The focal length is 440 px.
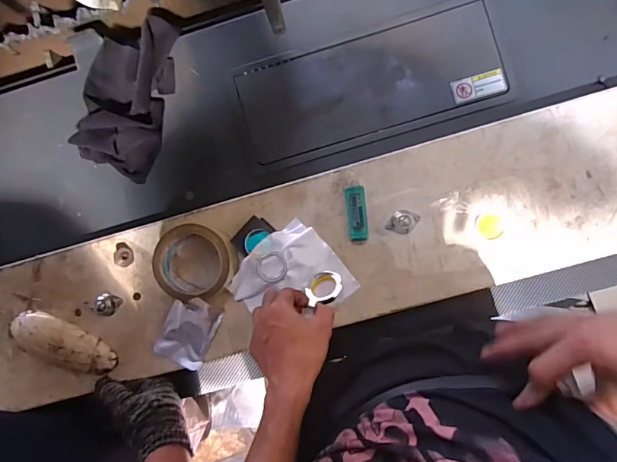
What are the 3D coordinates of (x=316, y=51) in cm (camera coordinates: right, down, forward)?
(1.1, -26.4, 64.5)

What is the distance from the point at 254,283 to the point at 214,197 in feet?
0.471

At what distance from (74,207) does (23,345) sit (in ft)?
0.666

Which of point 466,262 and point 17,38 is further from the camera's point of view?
point 17,38

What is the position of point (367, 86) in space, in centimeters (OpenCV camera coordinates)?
(8.2, -20.3, 61.6)

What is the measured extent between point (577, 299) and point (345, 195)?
45.00 inches

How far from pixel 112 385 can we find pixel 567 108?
27.97 inches

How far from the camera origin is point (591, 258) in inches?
22.55

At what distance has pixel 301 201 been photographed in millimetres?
604

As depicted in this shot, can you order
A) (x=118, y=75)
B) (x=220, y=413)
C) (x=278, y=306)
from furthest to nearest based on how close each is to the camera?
(x=220, y=413), (x=118, y=75), (x=278, y=306)

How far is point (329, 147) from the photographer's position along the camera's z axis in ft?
2.065

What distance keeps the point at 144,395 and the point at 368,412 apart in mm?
329

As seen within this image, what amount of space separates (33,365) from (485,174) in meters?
0.678

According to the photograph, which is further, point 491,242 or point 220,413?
point 220,413

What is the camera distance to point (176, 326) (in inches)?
24.02

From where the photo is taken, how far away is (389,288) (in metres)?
0.594

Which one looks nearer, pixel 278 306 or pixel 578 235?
pixel 278 306

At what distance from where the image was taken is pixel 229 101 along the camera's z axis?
25.11 inches

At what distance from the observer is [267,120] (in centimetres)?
63.3

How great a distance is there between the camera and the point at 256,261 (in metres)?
0.586

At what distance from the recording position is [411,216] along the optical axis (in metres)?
0.582

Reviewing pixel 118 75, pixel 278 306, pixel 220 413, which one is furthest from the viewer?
pixel 220 413

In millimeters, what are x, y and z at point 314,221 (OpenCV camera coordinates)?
(8, -13, 600)
